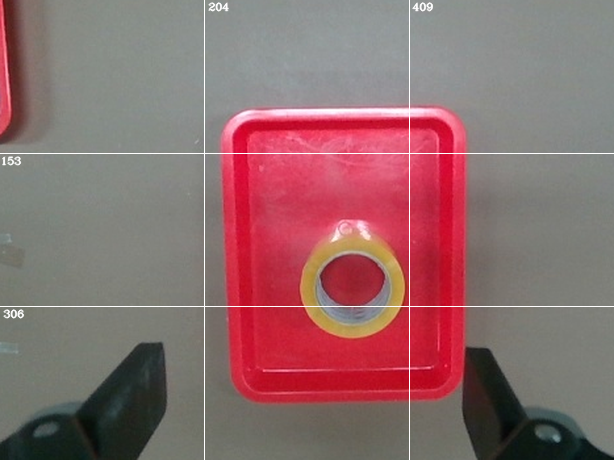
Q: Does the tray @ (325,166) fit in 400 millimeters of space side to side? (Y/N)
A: Y
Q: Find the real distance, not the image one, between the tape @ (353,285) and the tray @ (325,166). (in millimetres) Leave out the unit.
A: 143
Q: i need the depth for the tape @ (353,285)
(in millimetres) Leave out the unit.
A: 591
